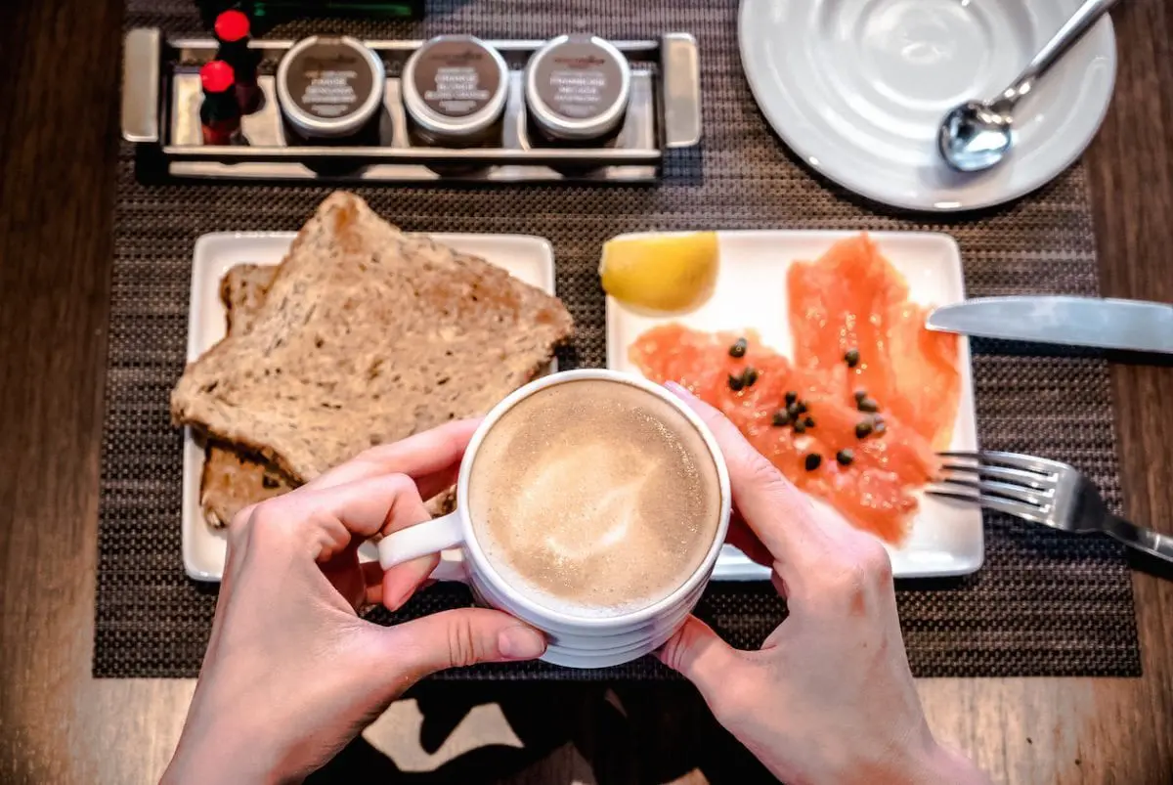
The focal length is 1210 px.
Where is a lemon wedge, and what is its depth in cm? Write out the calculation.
Position in the image: (661, 270)
Edge pixels: (598, 274), (719, 265)
Apparent size = √((719 − 598)² + (274 − 265)²) = 121 px
True size ≈ 5.5 cm
Distance from the camera = focal length × true size ÷ apparent size = 1210 × 5.5 ÷ 121 = 55.0 cm
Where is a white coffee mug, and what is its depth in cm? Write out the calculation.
Position in the image: (558, 623)
Edge pixels: (382, 539), (703, 588)
Apparent size = √((703 − 382)² + (588 − 539)²) = 325 px
True size ≈ 10.3 cm
Distance from the camera = focal length × true size ÷ apparent size = 1210 × 10.3 ÷ 325 = 38.3 cm
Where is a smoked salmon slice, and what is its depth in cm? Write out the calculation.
Position in the image: (835, 386)
Edge pixels: (655, 327), (948, 443)
Apparent size = √((948 − 655)² + (443 − 327)²) = 315 px
True size ≈ 14.4 cm
Distance from the camera = focal length × true size ÷ apparent size = 1210 × 14.4 ÷ 315 = 55.3 cm
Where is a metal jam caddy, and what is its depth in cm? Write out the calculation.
Position in the image: (412, 109)
Edge pixels: (122, 112), (699, 109)
Apparent size = √((699 − 122)² + (112 − 109)²) = 577 px
True size ≈ 27.2 cm
Distance from the camera = focal length × true size ÷ apparent size = 1210 × 27.2 ÷ 577 = 57.0 cm
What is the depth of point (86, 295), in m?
0.573
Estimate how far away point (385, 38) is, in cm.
60.0
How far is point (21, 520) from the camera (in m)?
0.549
